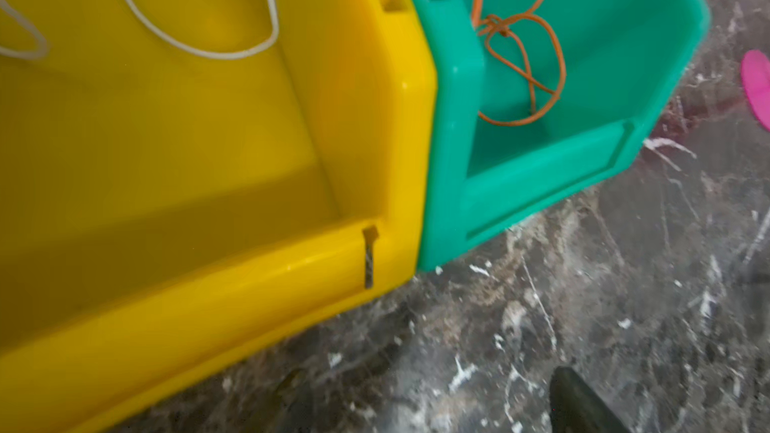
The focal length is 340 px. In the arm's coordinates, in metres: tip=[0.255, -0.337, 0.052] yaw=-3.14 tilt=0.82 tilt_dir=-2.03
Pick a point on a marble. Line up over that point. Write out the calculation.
Marble: pixel (668, 282)
Where the gripper would land: (387, 361)
Error right in the image: about 0.182 m
Error up in the image: about 0.029 m
Image right, in the arm's axes = (cos(yaw), sin(yaw)) = (cos(-3.14), sin(-3.14)) = (-1.000, -0.002)
Image up, in the arm's axes = (-sin(yaw), cos(yaw)) = (0.002, -1.000)
Move = error right * image right + error up * image up = 0.182 * (-1.000, -0.002) + 0.029 * (0.002, -1.000) = (-0.182, -0.029) m
New position = tip + move = (0.255, -0.337) + (-0.182, -0.029) = (0.073, -0.366) m
Length of the move = sqrt((-0.182)^2 + (-0.029)^2) = 0.184 m
Already lined up (within 0.02 m)? 0.184 >= 0.02, so no
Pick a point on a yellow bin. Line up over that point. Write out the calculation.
Yellow bin: pixel (189, 202)
Where the gripper would land: (387, 361)
Error right in the image: about -0.070 m
Error up in the image: about 0.051 m
Image right, in the arm's axes = (cos(yaw), sin(yaw)) = (cos(-3.14), sin(-3.14)) = (-1.000, -0.002)
Image up, in the arm's axes = (-sin(yaw), cos(yaw)) = (0.002, -1.000)
Move = error right * image right + error up * image up = -0.070 * (-1.000, -0.002) + 0.051 * (0.002, -1.000) = (0.070, -0.051) m
New position = tip + move = (0.255, -0.337) + (0.070, -0.051) = (0.325, -0.388) m
Length of the move = sqrt(0.070^2 + (-0.051)^2) = 0.087 m
Already lined up (within 0.02 m)? 0.087 >= 0.02, so no
